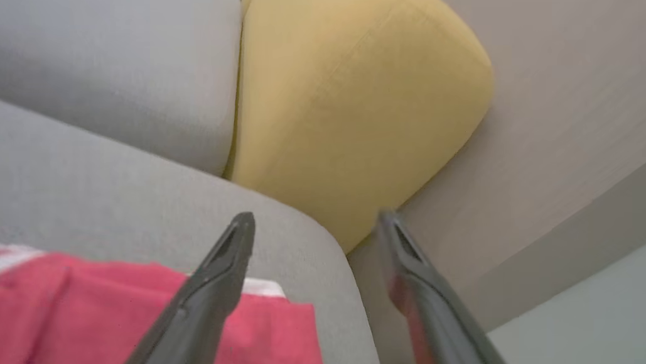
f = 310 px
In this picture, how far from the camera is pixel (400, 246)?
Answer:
approximately 8.7 cm
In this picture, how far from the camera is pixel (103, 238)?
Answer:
approximately 23.4 cm
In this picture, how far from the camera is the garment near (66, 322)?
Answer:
approximately 13.1 cm
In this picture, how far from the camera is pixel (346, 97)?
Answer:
approximately 43.2 cm
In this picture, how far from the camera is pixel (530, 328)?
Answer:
approximately 45.5 cm
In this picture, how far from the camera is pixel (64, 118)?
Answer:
approximately 41.1 cm
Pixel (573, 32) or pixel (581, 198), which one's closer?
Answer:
pixel (581, 198)
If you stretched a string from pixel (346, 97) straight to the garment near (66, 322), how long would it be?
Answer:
approximately 38.1 cm
